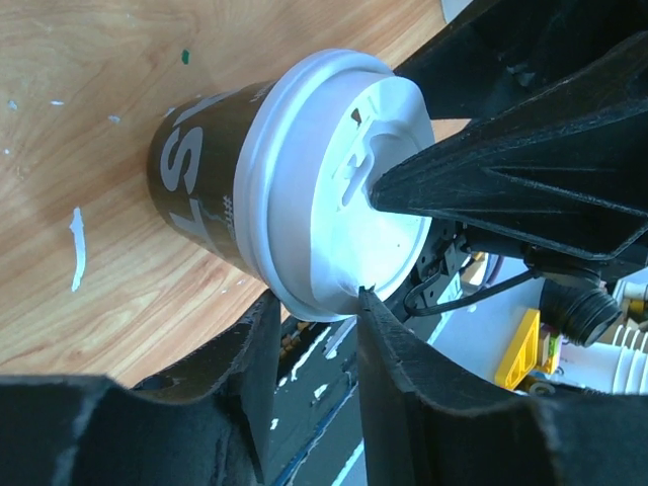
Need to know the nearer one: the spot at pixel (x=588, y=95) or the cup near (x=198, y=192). the spot at pixel (x=588, y=95)
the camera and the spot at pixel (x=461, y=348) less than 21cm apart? no
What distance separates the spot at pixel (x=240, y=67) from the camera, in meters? about 0.217m
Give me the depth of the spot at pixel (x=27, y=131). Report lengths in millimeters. about 156mm
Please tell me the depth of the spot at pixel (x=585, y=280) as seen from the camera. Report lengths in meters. about 0.328m
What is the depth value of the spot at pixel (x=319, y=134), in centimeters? about 11.6cm
